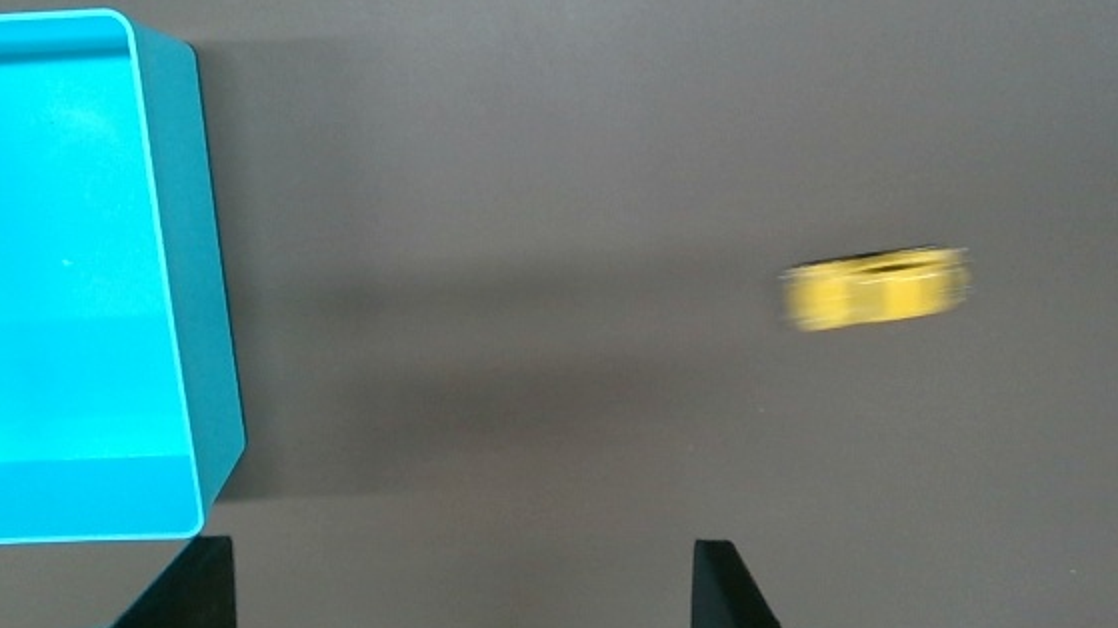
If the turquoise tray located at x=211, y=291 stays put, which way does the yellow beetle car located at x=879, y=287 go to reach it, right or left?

Left.

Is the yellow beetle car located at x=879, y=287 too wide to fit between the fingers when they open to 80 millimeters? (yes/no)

No.

